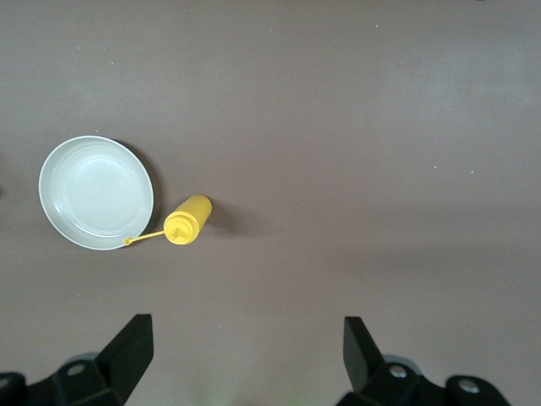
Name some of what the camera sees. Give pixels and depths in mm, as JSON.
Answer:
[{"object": "beige-white plate", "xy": [95, 193], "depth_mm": 574}, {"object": "yellow squeeze bottle", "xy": [188, 220], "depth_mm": 434}]

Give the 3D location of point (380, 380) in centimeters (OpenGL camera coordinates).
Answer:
(3.4, -5.5, -10.1)

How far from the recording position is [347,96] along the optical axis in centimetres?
53.5

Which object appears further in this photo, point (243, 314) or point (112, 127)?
point (243, 314)

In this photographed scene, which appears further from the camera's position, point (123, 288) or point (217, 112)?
point (123, 288)

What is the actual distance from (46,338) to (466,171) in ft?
2.779

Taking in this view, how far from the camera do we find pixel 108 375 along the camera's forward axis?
0.369 feet

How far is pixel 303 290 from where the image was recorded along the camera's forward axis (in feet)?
1.989

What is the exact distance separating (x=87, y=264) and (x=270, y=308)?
35.2 centimetres

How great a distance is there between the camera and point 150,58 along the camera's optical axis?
531 mm

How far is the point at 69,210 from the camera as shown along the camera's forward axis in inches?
22.75

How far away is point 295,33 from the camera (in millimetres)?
518

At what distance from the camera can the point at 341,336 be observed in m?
0.624

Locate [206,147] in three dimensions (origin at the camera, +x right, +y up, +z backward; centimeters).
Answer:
(-11.2, 9.7, -55.7)

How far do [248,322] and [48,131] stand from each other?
0.493m

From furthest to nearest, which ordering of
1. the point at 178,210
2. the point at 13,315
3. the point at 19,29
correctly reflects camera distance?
1. the point at 13,315
2. the point at 19,29
3. the point at 178,210

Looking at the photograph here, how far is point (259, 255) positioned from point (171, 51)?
374 mm

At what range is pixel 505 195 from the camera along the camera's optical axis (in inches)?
22.17
